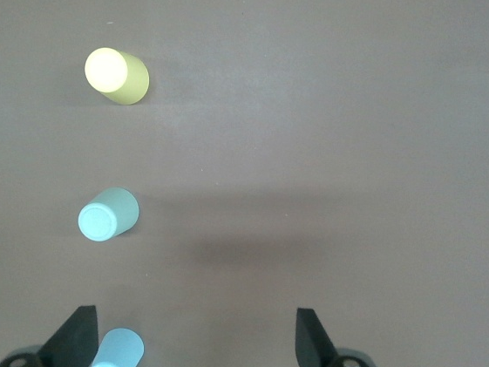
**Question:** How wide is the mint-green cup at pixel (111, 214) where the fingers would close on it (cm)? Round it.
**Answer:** Maybe 6 cm.

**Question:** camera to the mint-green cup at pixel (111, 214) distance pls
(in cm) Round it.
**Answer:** Close to 47 cm.

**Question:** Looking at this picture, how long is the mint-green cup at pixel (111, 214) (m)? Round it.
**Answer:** It measures roughly 0.10 m.

